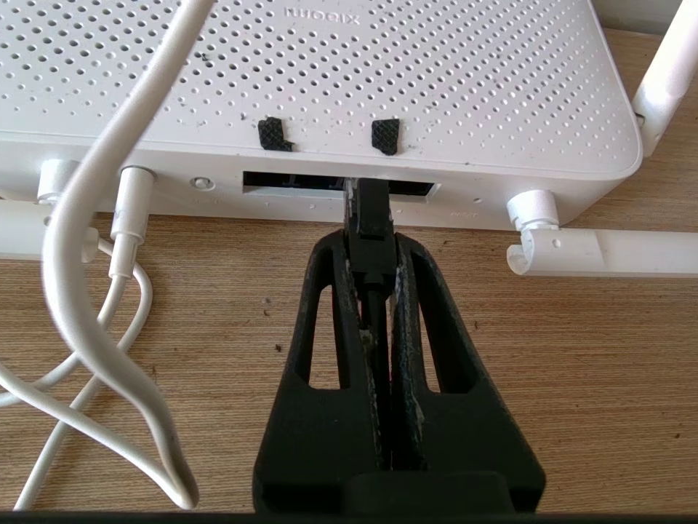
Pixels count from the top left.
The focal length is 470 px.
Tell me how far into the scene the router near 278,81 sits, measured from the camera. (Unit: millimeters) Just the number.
125
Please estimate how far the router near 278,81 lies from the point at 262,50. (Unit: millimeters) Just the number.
11
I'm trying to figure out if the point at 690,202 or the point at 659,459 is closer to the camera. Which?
point at 659,459
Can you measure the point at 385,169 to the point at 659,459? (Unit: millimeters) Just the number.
116
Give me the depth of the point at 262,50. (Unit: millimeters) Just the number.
127
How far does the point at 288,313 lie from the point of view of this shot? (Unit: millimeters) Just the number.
136
